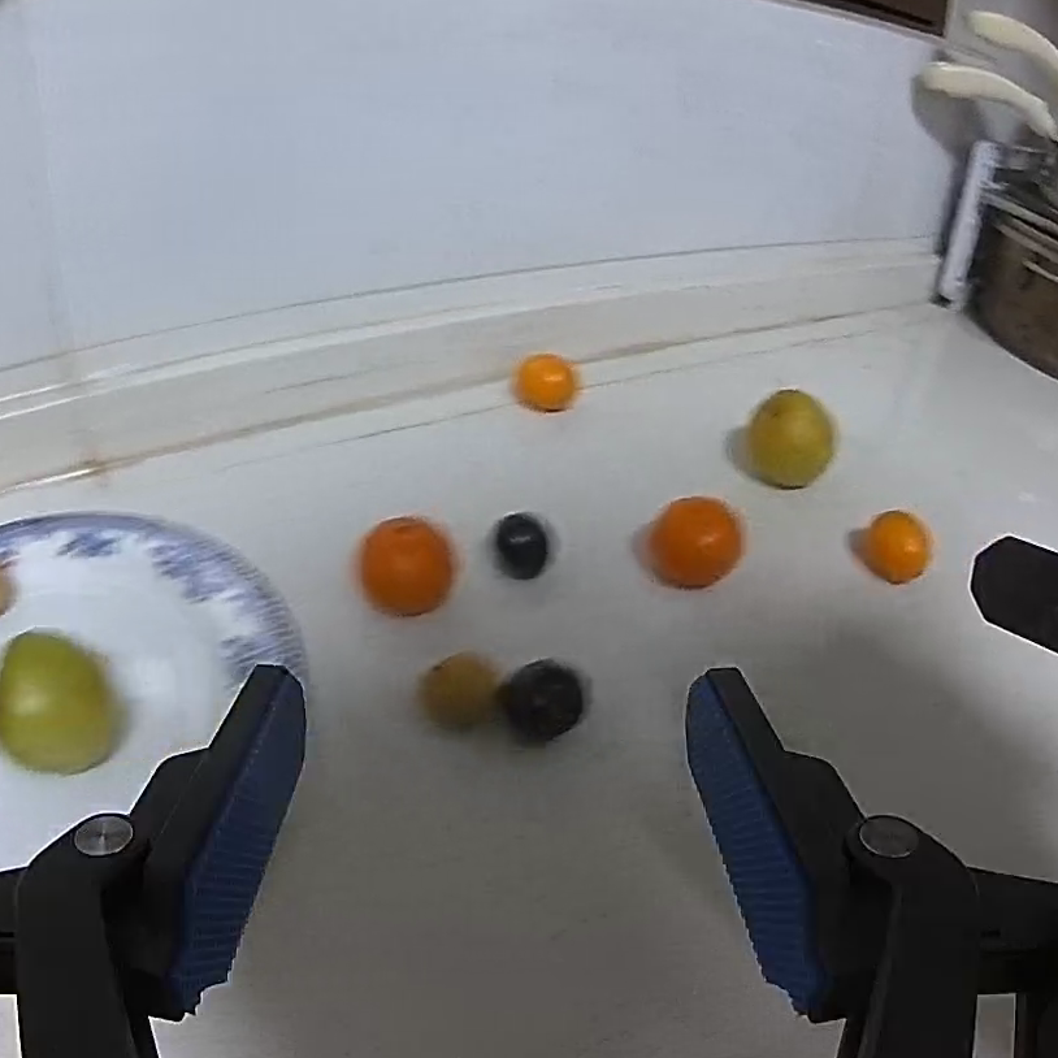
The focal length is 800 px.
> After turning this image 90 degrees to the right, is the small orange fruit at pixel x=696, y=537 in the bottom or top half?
bottom
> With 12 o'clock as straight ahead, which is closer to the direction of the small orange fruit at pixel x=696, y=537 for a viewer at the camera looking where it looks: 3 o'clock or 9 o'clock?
3 o'clock
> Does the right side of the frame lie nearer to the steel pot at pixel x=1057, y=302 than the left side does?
yes
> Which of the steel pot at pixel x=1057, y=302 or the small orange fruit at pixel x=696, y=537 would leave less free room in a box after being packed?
the steel pot
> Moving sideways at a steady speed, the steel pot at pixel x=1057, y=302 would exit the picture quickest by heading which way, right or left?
right
